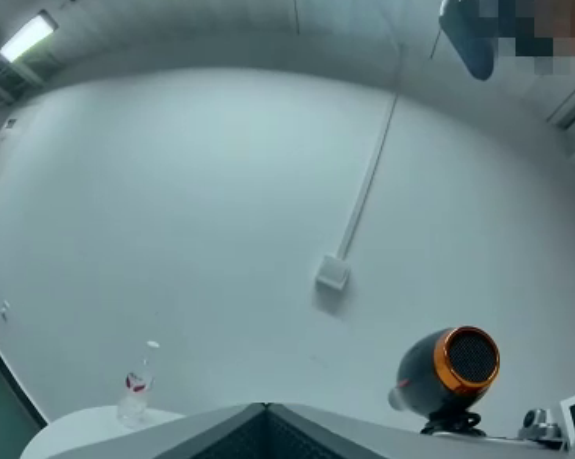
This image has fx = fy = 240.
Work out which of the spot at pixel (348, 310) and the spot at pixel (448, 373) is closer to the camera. the spot at pixel (448, 373)
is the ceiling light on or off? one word On
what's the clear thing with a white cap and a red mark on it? It's a plastic bottle.
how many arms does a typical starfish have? Usually five
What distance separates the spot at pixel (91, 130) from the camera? ~120.1 centimetres
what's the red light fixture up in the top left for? It's white, not red; it's for lighting.
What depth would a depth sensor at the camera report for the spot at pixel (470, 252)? ~70.6 centimetres
